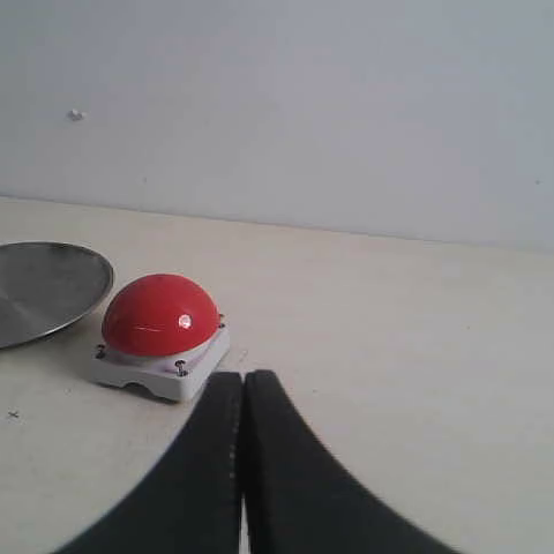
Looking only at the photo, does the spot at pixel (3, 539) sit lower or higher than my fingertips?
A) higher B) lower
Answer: B) lower
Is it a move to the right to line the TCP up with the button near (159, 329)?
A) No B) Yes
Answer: A) No
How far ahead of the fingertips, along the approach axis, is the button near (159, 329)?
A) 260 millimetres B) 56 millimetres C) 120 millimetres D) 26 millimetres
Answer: A) 260 millimetres
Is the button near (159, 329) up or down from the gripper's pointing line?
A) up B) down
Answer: B) down
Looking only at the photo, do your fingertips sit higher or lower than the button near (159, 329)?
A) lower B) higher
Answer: A) lower
